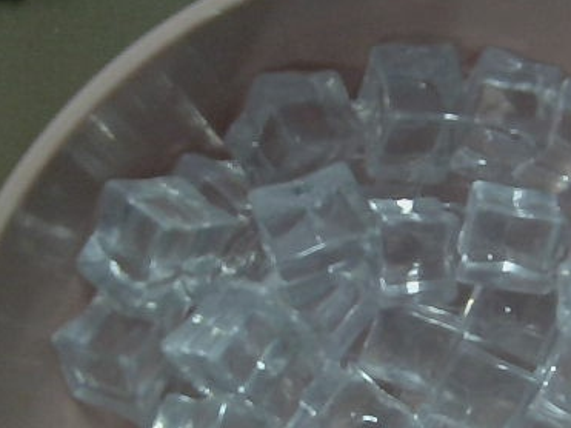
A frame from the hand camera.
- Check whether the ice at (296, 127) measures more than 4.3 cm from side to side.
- no
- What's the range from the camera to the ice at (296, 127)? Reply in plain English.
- Seen from the camera, the ice at (296, 127) lies at a depth of 16.1 cm.
